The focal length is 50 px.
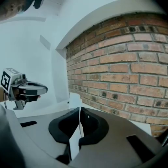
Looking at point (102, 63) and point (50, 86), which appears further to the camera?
point (50, 86)

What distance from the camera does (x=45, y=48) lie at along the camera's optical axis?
0.515 m

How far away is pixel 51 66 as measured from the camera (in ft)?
1.686

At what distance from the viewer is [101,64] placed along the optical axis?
1.061ft

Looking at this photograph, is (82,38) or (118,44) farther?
(82,38)

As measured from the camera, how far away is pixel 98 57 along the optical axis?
0.328m

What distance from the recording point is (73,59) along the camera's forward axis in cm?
51.1

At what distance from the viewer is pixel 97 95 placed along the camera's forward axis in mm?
384

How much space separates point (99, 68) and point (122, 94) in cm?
22.4

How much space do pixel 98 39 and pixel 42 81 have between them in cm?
78.4

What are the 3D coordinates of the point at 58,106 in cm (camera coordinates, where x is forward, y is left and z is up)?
(45.2, 26.2, -24.0)

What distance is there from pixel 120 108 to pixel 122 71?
9.25 inches

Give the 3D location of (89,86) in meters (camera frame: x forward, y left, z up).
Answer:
(0.426, -0.044, -0.021)

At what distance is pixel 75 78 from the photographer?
0.539m

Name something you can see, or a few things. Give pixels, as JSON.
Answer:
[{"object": "white paper", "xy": [75, 138]}]

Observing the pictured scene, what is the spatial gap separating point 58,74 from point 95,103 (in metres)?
0.543

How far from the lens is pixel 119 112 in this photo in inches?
10.78
